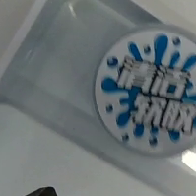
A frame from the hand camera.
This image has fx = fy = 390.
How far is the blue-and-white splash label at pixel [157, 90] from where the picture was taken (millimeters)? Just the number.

183

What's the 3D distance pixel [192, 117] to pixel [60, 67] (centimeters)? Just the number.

10

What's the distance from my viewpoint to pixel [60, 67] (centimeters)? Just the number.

25

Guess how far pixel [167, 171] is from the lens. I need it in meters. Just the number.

0.25

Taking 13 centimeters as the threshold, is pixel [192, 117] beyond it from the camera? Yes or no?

yes

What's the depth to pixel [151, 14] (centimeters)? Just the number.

24

